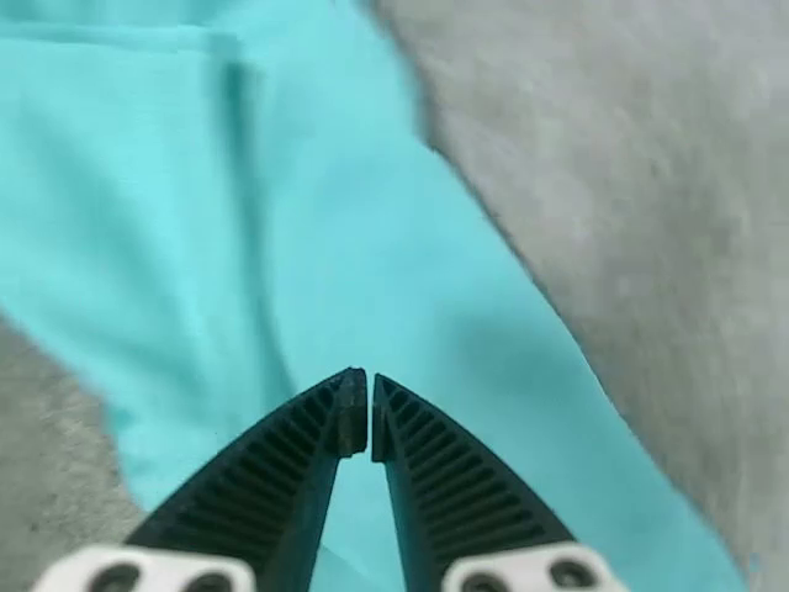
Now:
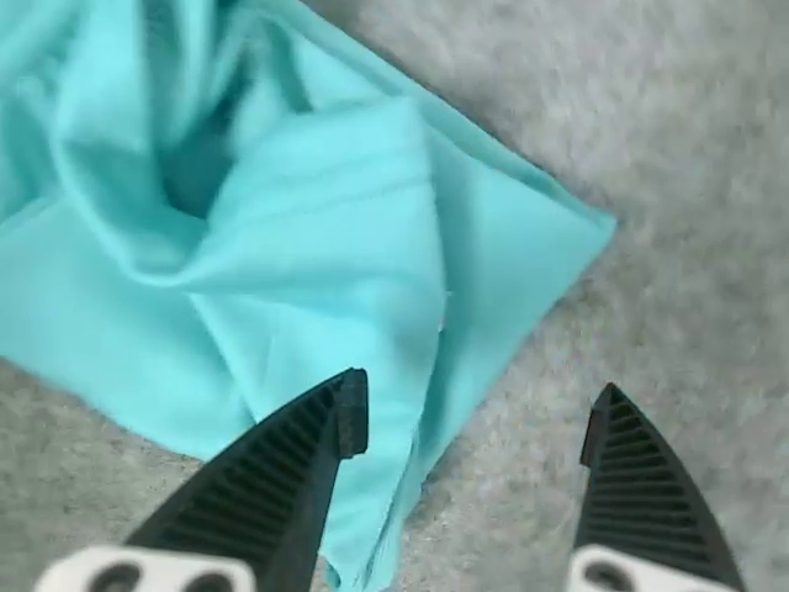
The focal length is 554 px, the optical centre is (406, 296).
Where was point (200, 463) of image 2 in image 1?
hidden
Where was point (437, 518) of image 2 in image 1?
out of view
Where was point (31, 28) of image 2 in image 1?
[204, 70]
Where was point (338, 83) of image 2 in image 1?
[461, 208]
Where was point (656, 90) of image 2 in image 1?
[707, 295]
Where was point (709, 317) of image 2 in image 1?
[692, 488]
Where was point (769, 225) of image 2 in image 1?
[758, 425]
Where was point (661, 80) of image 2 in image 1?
[713, 288]
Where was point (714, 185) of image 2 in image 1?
[727, 382]
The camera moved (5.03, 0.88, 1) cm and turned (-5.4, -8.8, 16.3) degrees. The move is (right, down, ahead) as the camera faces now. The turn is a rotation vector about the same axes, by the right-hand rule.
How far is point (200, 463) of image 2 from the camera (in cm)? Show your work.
Match in image 1: hidden, so can't triangulate
Estimated depth ≈ 18.9 cm
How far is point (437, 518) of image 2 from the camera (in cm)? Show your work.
Match in image 1: out of view, so can't triangulate
Estimated depth ≈ 19.8 cm
